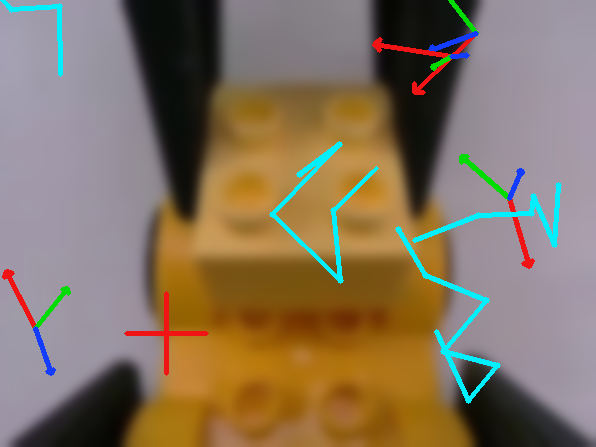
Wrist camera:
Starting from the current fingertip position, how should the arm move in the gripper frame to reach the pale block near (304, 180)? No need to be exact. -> Right 0 cm / up 4 cm / forward 0 cm
